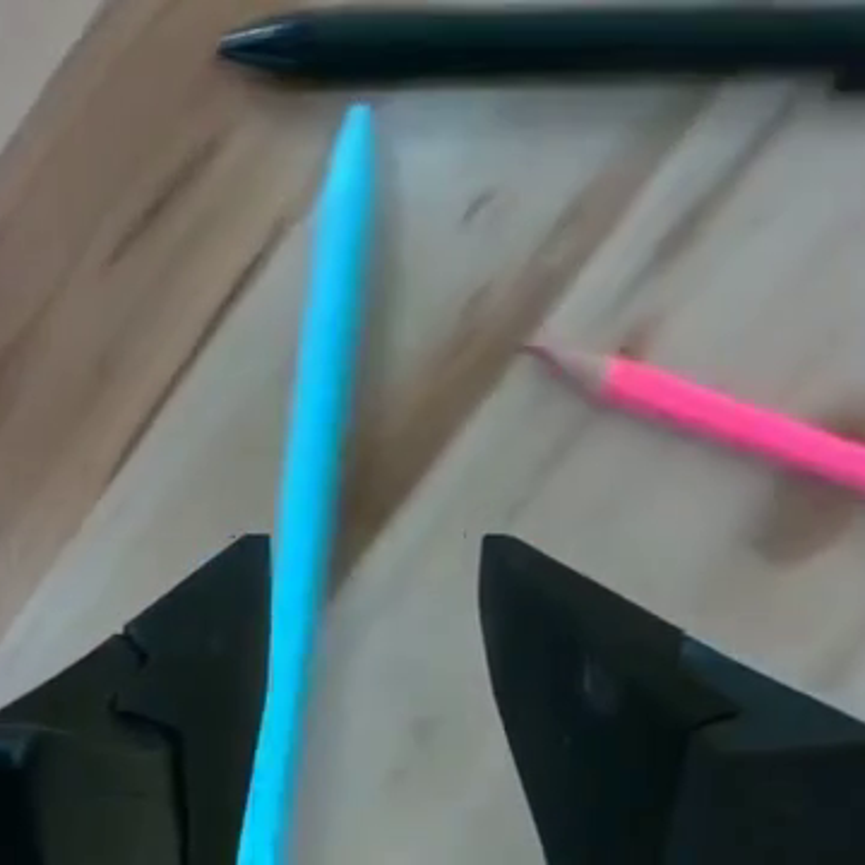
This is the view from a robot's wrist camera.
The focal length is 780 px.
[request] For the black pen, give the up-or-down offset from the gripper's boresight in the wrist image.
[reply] 2.9 inches up
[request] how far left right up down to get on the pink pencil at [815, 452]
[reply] 3.2 inches right, then 0.2 inches up
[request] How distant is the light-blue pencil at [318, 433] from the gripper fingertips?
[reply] ~1.3 inches
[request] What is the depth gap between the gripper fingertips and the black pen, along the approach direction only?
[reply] ~1.7 inches
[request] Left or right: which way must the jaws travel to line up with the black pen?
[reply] right
